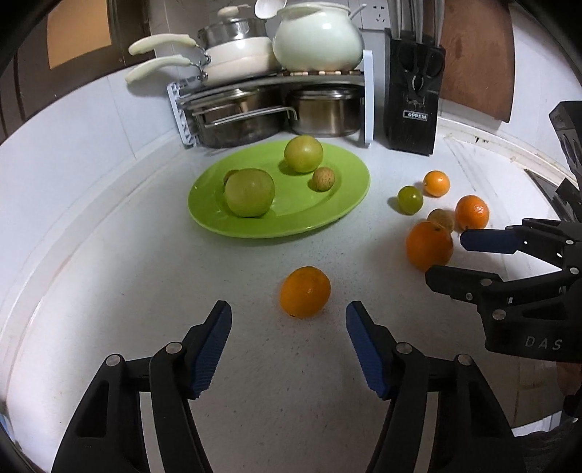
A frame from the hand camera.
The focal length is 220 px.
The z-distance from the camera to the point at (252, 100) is 34 centimeters.
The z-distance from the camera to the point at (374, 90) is 41 centimeters.
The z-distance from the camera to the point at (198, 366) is 7 centimeters.
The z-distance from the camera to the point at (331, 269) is 18 centimeters.
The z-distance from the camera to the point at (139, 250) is 22 centimeters.
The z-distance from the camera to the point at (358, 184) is 23 centimeters.
